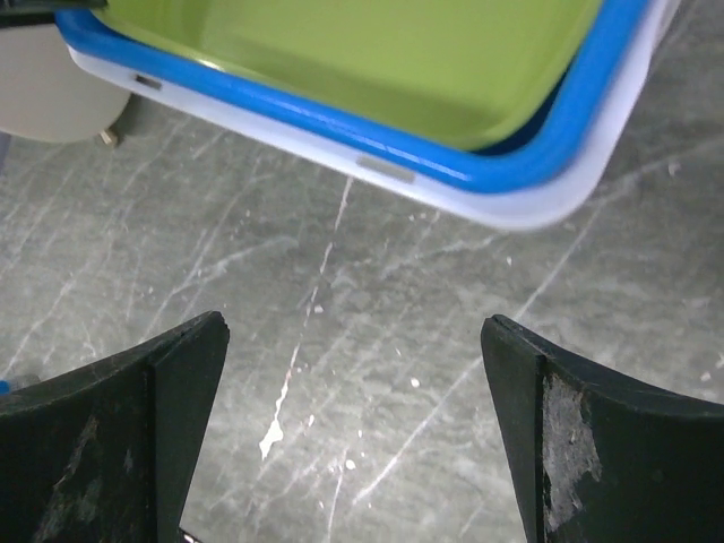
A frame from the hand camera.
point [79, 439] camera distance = 0.072 metres
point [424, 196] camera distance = 0.247 metres
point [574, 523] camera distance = 0.089 metres
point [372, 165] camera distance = 0.257 metres
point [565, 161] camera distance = 0.214 metres
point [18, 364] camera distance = 0.543 metres
